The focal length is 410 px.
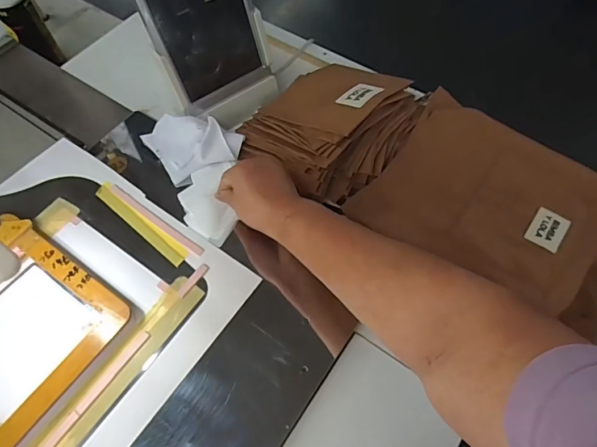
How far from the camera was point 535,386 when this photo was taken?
0.22 metres

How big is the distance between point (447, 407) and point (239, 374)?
23.1 centimetres

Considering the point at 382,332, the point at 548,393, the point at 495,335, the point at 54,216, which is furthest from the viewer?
the point at 54,216

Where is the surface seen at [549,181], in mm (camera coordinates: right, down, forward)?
(349, -58, 574)

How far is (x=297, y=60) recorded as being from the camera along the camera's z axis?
0.68 m

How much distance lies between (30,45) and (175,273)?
22.95 inches

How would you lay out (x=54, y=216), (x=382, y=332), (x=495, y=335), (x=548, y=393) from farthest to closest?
(x=54, y=216)
(x=382, y=332)
(x=495, y=335)
(x=548, y=393)

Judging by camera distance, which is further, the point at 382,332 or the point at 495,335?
the point at 382,332

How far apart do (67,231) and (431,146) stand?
504 millimetres

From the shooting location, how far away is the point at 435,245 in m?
0.54

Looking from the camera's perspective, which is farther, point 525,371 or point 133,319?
point 133,319

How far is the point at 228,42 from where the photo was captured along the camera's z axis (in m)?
0.57

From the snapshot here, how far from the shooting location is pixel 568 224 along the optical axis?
1.780ft

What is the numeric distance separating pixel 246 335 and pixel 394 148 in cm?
31.2

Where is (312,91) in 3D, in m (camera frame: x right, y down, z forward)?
(0.020, -0.186, 0.577)

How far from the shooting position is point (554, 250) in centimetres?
52.7

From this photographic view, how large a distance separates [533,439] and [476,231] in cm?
37.8

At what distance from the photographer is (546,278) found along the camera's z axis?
508mm

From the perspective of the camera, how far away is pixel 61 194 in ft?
1.83

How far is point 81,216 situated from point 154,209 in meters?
0.09

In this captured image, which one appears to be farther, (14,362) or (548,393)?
(14,362)

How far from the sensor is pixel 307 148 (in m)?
0.52

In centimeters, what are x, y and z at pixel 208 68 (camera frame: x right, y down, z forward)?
(-12.6, -21.6, 57.6)
